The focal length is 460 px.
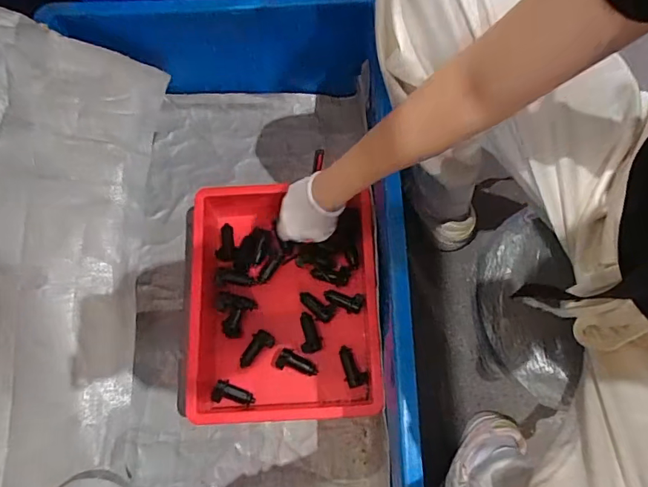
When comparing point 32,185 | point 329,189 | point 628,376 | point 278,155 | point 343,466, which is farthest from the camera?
point 278,155

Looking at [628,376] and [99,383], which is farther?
[99,383]

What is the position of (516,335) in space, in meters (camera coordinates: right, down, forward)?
(0.239, 0.115, 0.558)

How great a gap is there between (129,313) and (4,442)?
202 millimetres

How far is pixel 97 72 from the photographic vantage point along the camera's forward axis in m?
0.633

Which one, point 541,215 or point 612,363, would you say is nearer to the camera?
point 612,363

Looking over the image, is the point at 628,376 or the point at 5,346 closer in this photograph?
the point at 628,376

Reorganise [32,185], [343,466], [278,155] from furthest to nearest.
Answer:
[278,155]
[343,466]
[32,185]

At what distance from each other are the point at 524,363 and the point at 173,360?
0.518 meters

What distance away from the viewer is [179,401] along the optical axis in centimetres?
71.0

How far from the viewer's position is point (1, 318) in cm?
54.1

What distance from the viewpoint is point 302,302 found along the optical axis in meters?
0.727

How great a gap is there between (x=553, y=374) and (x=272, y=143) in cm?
57.5

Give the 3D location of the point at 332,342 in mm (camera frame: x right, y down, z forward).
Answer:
(14, 153, 705)

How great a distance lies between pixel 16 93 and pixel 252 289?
39.8 cm

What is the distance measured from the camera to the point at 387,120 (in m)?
0.455

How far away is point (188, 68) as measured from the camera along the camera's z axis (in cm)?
78.9

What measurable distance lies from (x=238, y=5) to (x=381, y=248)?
40.6 centimetres

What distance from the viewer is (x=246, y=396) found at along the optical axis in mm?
687

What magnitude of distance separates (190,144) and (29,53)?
0.299 m

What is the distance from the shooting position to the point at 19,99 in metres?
0.593

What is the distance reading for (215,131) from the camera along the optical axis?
85.9 cm

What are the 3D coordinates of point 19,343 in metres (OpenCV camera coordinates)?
(-0.360, 0.119, 0.557)
